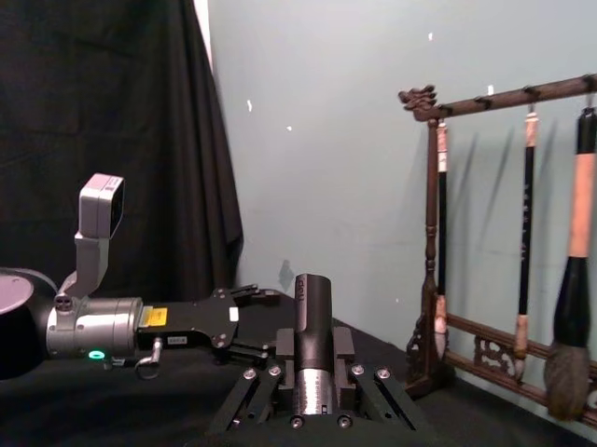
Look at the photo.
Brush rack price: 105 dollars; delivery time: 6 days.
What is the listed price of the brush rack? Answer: The brush rack is listed at 105 dollars.
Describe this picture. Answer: A gripper holds a dark cylinder in the foreground, with another robot arm on the left, a wooden rack of hanging brushes on the right, and a black curtain and pale wall behind.
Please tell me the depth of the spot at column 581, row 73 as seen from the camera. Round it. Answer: 0.34 metres.
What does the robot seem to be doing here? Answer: The gripper seems to be holding a dark cylindrical object near a rack of hanging brushes.
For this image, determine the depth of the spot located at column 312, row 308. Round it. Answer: 0.16 metres.
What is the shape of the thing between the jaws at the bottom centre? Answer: A cylinder
